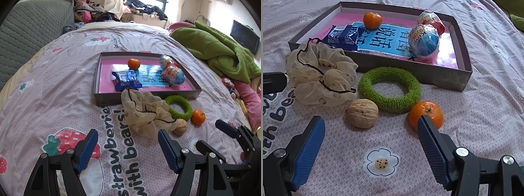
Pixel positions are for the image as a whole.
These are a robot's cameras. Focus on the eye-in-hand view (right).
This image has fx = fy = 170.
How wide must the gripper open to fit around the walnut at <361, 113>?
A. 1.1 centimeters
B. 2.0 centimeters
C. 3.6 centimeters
C
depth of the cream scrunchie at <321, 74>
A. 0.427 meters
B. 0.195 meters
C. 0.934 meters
B
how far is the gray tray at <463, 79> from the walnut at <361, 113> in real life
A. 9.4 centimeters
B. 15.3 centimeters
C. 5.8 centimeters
B
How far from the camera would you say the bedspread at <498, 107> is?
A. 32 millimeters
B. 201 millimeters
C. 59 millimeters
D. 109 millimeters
B
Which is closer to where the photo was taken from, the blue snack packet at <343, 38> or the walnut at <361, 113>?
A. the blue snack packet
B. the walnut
B
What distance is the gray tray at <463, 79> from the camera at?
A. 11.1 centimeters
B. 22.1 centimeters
B
